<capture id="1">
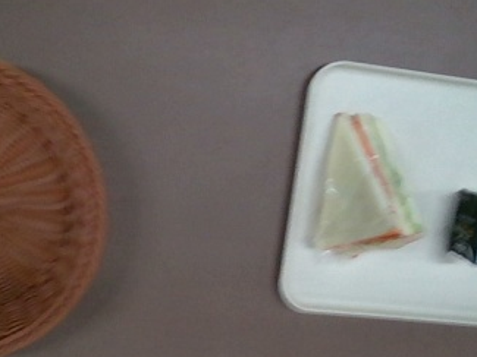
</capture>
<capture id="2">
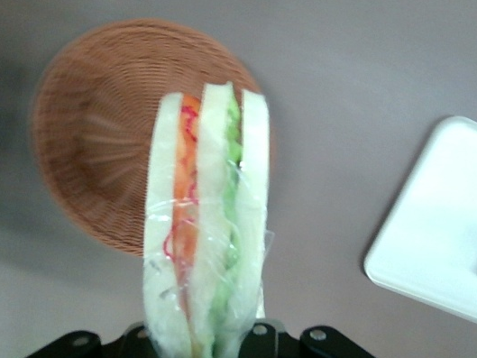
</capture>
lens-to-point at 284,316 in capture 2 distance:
55 cm.
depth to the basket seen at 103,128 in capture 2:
47 cm.
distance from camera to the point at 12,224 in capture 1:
55 cm.
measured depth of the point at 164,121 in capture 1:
58 cm.
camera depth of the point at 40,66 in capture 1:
55 cm.
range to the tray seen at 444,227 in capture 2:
50 cm.
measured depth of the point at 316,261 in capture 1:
62 cm.
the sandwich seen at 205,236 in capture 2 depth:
11 cm.
